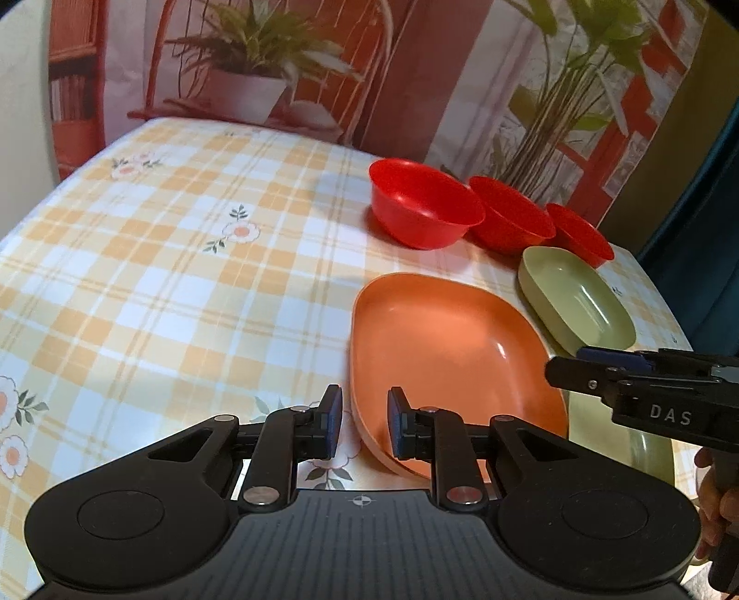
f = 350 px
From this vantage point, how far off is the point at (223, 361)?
Looks like 18.8 cm.
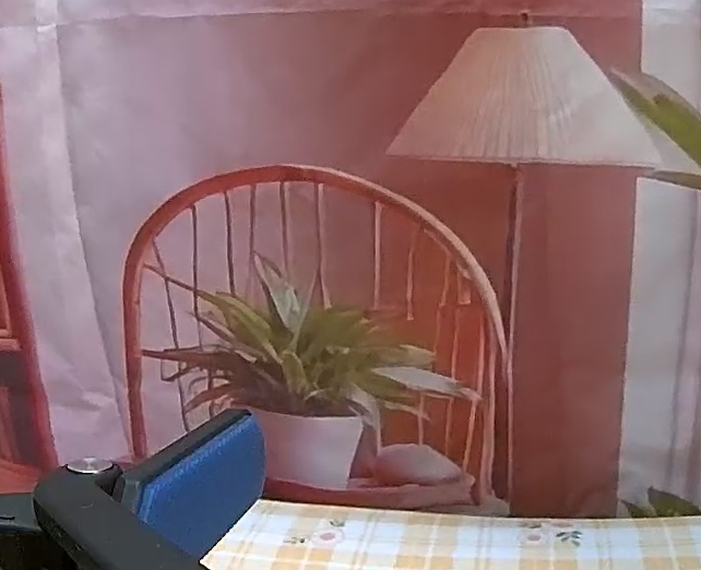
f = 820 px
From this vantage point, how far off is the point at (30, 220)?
Looks like 84.4 cm.
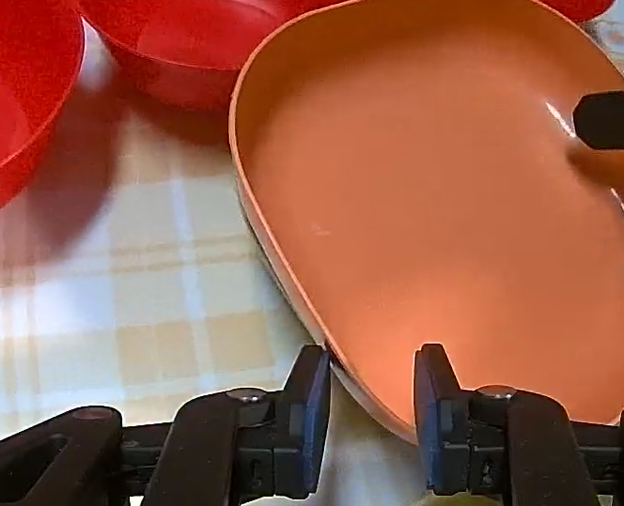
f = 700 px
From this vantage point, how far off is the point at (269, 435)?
Looks like 10.0 cm.
